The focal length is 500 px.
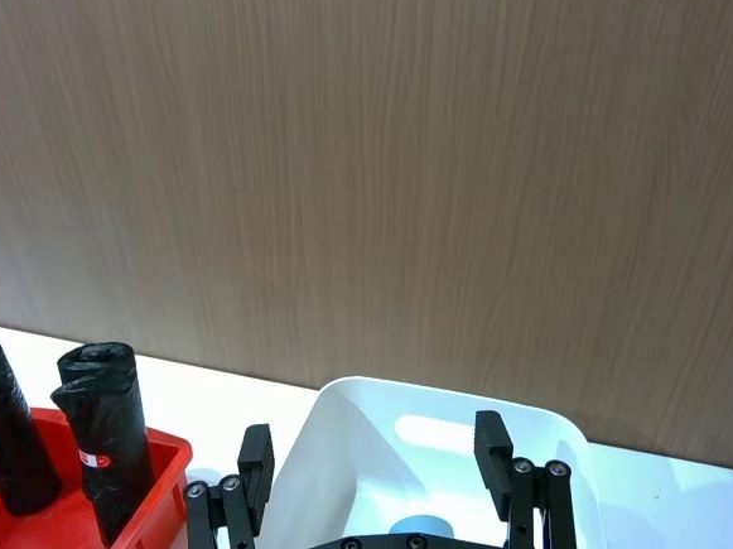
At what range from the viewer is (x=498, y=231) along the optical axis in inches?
16.14

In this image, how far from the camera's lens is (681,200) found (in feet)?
1.186

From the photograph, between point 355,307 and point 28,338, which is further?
point 28,338

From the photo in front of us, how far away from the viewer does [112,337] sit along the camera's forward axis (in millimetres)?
598

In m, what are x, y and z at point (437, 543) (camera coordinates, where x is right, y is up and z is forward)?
(0.017, -0.063, 0.115)

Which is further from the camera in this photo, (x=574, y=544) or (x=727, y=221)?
(x=727, y=221)

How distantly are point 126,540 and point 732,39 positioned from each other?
501 millimetres

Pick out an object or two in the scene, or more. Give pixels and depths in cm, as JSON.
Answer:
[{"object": "white box", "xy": [338, 408], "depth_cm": 39.9}]

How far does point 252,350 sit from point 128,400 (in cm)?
21.1

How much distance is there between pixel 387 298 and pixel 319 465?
161 mm

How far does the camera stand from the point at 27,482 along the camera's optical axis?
395mm

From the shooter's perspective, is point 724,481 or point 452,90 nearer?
point 452,90

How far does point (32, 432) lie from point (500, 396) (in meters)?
0.414

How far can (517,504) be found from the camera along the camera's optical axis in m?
0.133

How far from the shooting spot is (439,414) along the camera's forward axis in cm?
39.2

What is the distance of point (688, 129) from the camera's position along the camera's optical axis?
33.8 centimetres

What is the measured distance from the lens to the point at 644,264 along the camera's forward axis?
0.392m

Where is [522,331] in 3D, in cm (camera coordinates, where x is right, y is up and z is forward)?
(14.2, -5.2, 45.1)
